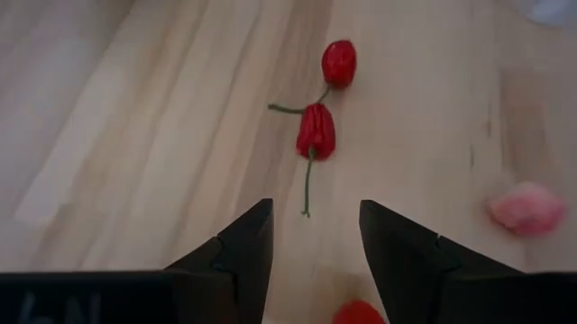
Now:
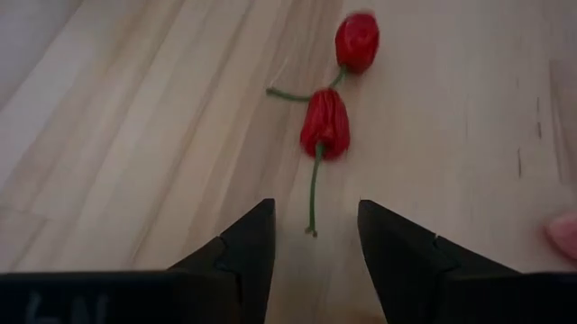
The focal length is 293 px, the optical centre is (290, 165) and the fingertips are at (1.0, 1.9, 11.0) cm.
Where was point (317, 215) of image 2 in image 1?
[310, 203]
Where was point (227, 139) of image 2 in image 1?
[239, 146]
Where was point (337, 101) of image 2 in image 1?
[325, 112]
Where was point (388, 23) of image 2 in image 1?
[365, 44]
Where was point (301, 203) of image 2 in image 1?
[299, 193]
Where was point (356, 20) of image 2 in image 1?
[337, 46]
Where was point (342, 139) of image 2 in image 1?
[329, 144]
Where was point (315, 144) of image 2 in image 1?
[308, 148]
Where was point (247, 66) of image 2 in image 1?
[252, 84]
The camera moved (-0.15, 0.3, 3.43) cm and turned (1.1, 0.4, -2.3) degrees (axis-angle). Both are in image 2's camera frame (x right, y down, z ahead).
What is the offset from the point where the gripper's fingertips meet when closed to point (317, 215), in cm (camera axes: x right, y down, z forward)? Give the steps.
Match in image 1: (310, 203)
Lens distortion: small, but the point shifts too little to triangulate reliably
Depth by eye ~ 11.6 cm
Right of the camera = (x - centre x) * depth / focal length = (317 - 290) * 11.6 / 293 = 1.1 cm
Down from the camera = (y - centre y) * depth / focal length = (215 - 165) * 11.6 / 293 = 2.0 cm
Offset = (right, down, depth) - fingertips = (1.1, 2.0, 11.6) - (1.0, 1.9, 11.0) = (0.1, 0.1, 0.6) cm
Between the fingers? maybe
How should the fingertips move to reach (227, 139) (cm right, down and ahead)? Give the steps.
Match in image 1: (239, 146)
Lens distortion: small
With the camera's turn undone = (239, 146) rotated by (-1.1, -0.4, 2.3) degrees = (238, 150)
Parallax in x = 238 - 227 = 11 px
Pixels from centre = 238 - 290 = -52 px
Depth = (focal length * move right - pixels from centre * move ahead) / parallax = (293 * (-0.15) - (-52) * 3.43) / 11 = (-43.95 - (-178.36)) / 11 = 134.41 / 11 = 12.2 cm
Right of the camera = (x - centre x) * depth / focal length = (227 - 290) * 12.2 / 293 = -2.6 cm
Down from the camera = (y - centre y) * depth / focal length = (139 - 165) * 12.2 / 293 = -1.1 cm
Offset = (right, down, depth) - fingertips = (-2.6, -1.1, 12.2) - (1.0, 1.9, 11.0) = (-3.6, -3.0, 1.2) cm
Between the fingers? no
